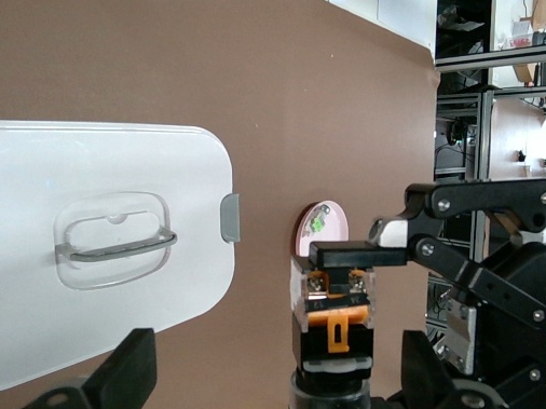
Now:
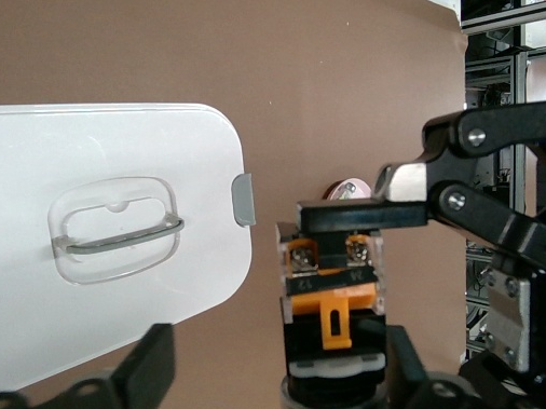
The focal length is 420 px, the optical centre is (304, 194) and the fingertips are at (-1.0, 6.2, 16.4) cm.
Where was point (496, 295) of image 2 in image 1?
[452, 317]
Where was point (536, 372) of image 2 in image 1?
[478, 375]
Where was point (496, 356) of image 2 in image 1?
[450, 363]
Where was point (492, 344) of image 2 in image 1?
[448, 355]
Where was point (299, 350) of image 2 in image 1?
[311, 352]
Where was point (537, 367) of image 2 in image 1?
[479, 371]
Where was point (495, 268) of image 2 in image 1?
[453, 297]
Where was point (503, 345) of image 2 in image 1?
[455, 355]
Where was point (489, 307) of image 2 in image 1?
[446, 327]
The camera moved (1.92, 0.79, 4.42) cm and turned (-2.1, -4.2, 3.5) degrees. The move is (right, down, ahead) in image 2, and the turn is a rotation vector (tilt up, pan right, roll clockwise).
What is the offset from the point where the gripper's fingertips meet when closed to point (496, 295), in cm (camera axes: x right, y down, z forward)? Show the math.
Same point in image 1: (452, 317)
Lens distortion: small
With the camera's turn undone = (452, 317) rotated by (2.1, 4.2, -3.5) degrees = (493, 293)
Shift in x = 493 − 496 = -3 px, too small to triangulate
Estimated depth ≈ 15.0 cm
Right of the camera = (x − centre x) × depth ÷ focal length = (496 − 304) × 15.0 ÷ 420 = 6.9 cm
Down from the camera = (y − centre y) × depth ÷ focal length = (295 − 194) × 15.0 ÷ 420 = 3.6 cm
From the fingertips = (right, down, depth) − fingertips = (6.9, 3.6, 15.0) − (-1.0, 6.2, 16.4) = (7.9, -2.6, -1.4) cm
Between the fingers? no
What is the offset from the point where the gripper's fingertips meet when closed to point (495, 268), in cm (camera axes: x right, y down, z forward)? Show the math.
Same point in image 1: (453, 297)
Lens distortion: small
With the camera's turn undone = (453, 297) rotated by (2.1, 4.2, -3.5) degrees = (493, 273)
Shift in y = 273 − 268 = 5 px, too small to triangulate
Estimated depth ≈ 14.6 cm
Right of the camera = (x − centre x) × depth ÷ focal length = (495 − 304) × 14.6 ÷ 420 = 6.6 cm
Down from the camera = (y − centre y) × depth ÷ focal length = (268 − 194) × 14.6 ÷ 420 = 2.6 cm
From the fingertips = (right, down, depth) − fingertips = (6.6, 2.6, 14.6) − (-1.0, 6.2, 16.4) = (7.6, -3.6, -1.8) cm
Between the fingers? no
